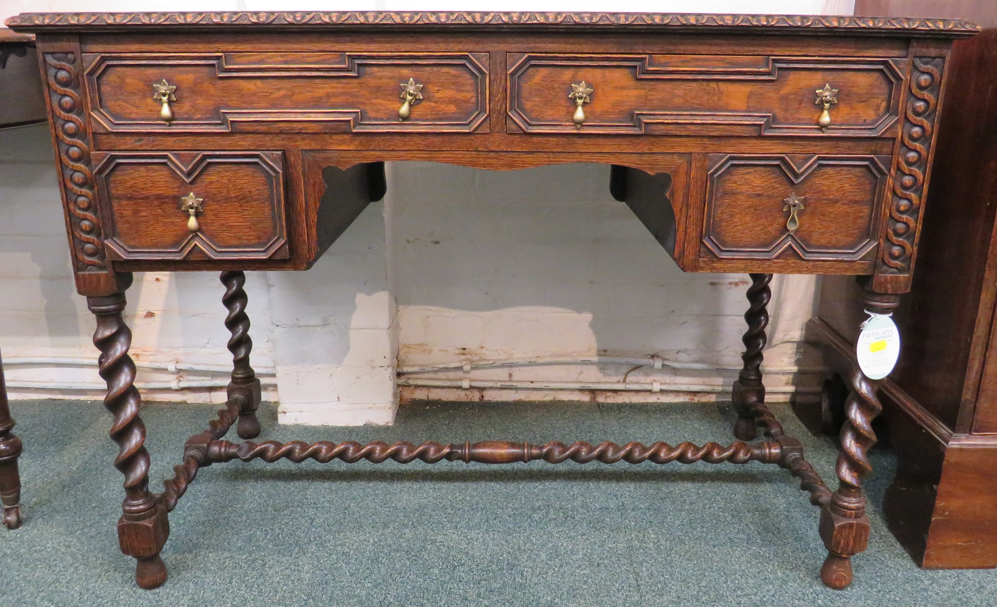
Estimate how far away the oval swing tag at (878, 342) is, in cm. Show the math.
Opposite edges: (880, 314), (875, 380)
Real size ≈ 13.5 cm
Size in pixels = √((880 - 875)² + (380 - 314)²) = 66 px
Focal length ≈ 710 px
Distance = focal length × real size / size in pixels = 710 × 13.5 / 66 = 145.2 cm
